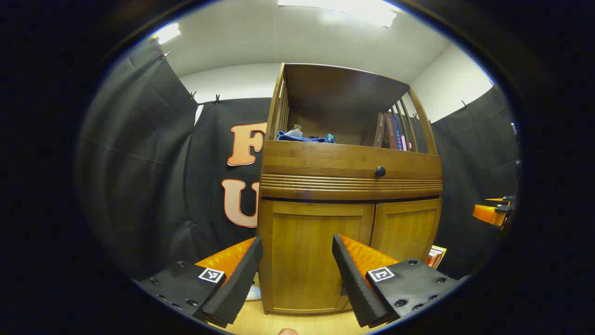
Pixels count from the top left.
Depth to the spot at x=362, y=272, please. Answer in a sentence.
It's roughly 2.7 in from the lens.

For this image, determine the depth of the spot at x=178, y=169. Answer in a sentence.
It's roughly 26.8 in from the lens.

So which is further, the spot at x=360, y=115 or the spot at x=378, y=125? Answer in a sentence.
I'd go with the spot at x=360, y=115.

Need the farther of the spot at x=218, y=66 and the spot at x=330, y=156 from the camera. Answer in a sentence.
The spot at x=218, y=66 sits farther back.

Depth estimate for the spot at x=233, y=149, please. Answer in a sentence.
It's roughly 33.4 in from the lens.

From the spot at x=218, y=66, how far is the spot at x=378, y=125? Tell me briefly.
Around 88.2 in.

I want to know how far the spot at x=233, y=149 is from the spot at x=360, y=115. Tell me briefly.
Around 31.5 in.

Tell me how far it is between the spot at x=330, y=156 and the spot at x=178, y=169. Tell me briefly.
approx 33.7 in

